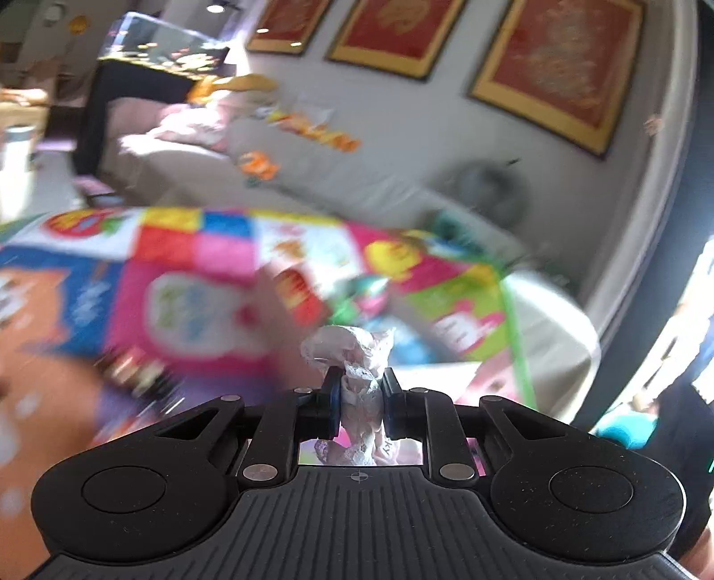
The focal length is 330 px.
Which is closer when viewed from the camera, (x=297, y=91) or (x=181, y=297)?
(x=181, y=297)

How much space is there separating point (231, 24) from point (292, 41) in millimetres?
913

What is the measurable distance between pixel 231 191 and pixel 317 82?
0.991m

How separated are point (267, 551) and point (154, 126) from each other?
2.212 m

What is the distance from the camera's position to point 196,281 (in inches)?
14.64

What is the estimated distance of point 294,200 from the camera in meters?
1.376

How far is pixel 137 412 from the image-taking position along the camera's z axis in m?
0.190

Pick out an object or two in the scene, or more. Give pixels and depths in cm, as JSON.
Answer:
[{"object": "lacy pink cloth", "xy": [353, 353], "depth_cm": 13.2}]

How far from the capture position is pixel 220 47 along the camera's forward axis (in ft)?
6.141

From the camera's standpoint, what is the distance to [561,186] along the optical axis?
1128 mm

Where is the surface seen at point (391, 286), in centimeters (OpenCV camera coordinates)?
(4.7, -1.1, 47.4)

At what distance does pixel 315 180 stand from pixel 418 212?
517 millimetres

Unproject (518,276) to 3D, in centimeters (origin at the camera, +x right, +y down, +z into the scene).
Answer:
(37.3, -4.1, 71.6)

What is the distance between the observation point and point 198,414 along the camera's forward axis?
0.079 m

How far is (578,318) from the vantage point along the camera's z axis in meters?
0.636

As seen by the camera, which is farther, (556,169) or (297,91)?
(297,91)

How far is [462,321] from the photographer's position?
528 millimetres

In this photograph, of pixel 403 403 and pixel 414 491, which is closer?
pixel 414 491
